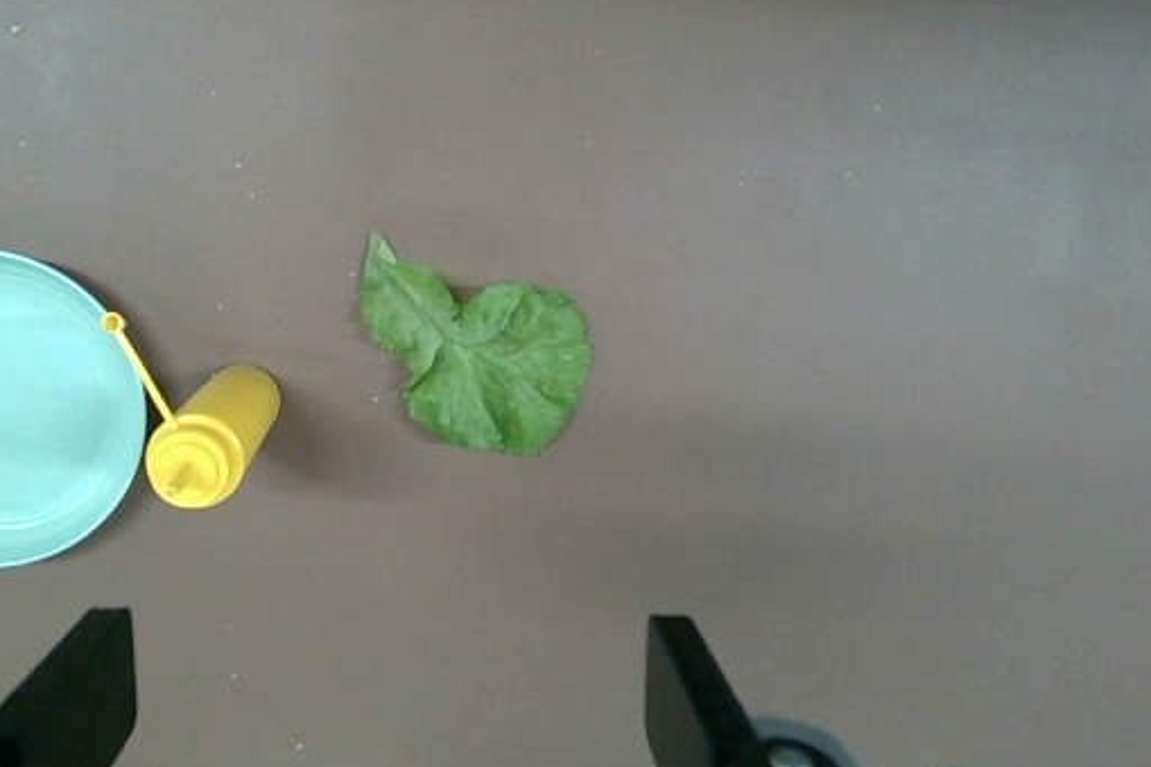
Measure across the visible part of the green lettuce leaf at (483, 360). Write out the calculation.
Real size ~ 14.5 cm
Endpoints: (367, 323), (580, 391)
Apparent size = sqrt((580 - 367)**2 + (391 - 323)**2) = 224 px
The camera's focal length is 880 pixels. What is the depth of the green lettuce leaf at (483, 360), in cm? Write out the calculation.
Depth = focal length * real size / apparent size = 880 * 14.5 / 224 = 57.0 cm
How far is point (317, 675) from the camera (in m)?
0.588
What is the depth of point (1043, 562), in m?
0.607
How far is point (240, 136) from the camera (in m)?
0.544
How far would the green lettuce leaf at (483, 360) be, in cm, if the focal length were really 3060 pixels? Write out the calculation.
Depth = focal length * real size / apparent size = 3060 * 14.5 / 224 = 198.1 cm
